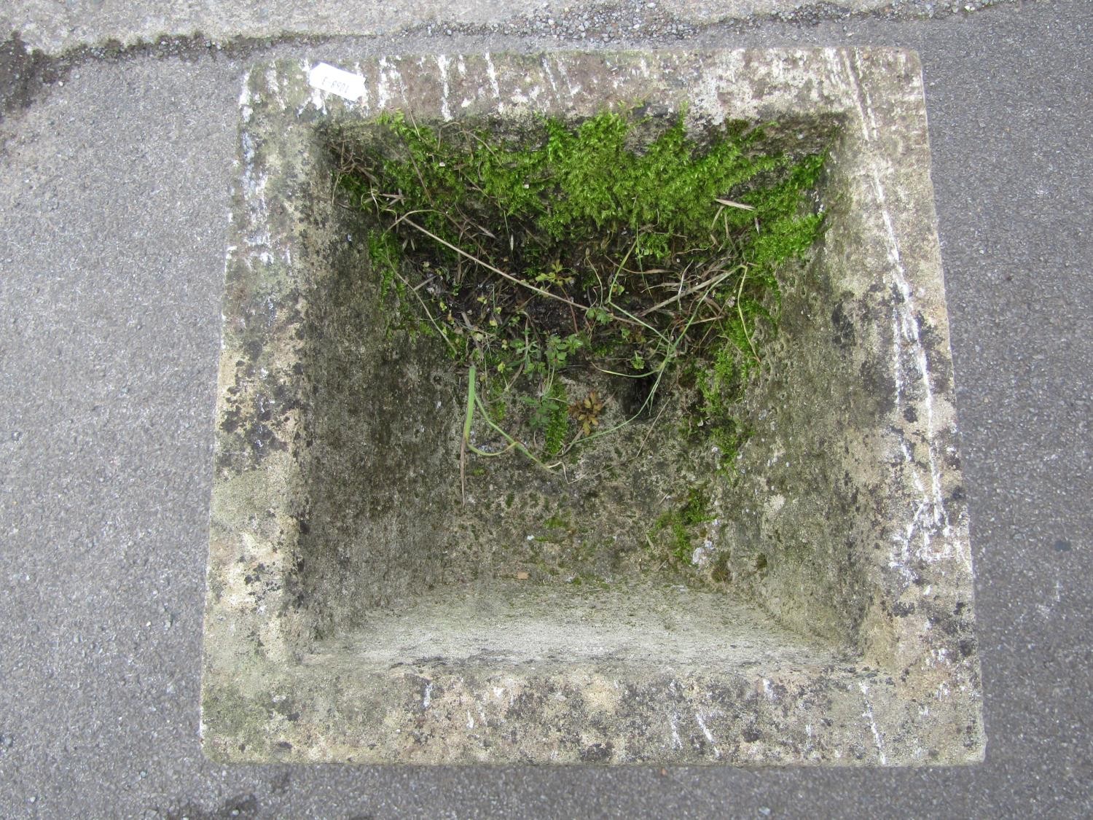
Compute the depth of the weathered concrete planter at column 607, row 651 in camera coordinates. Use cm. Somewhere near 56.5 cm.
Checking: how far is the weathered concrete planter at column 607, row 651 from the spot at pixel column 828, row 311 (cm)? Around 25.3 cm, point to point.
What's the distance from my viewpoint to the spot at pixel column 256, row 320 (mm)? Around 545 mm.
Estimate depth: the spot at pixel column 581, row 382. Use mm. Approximately 744 mm.
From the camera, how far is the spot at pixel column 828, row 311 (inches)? Maybe 22.6 in.
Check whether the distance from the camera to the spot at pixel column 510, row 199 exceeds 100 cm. Nope.
